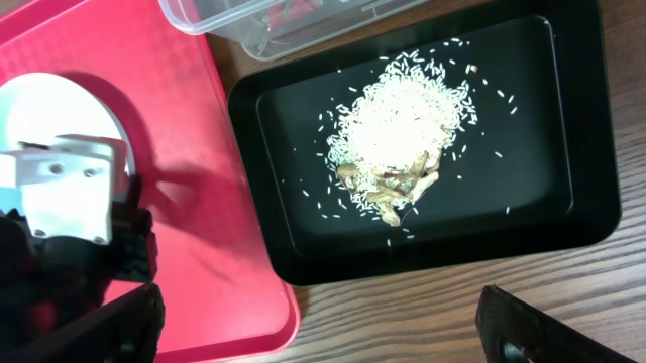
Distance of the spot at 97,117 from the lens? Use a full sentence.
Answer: From where the picture was taken, the spot at 97,117 is about 33.1 cm away.
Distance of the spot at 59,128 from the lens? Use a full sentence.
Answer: From where the picture was taken, the spot at 59,128 is about 34.7 cm away.
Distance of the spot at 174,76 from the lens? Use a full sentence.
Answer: From where the picture was taken, the spot at 174,76 is about 31.5 cm away.
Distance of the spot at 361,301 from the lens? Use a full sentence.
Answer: From where the picture was taken, the spot at 361,301 is about 32.2 cm away.
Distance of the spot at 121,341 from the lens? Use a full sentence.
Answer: From where the picture was taken, the spot at 121,341 is about 7.6 cm away.
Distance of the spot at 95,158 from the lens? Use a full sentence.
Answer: From where the picture was taken, the spot at 95,158 is about 21.3 cm away.
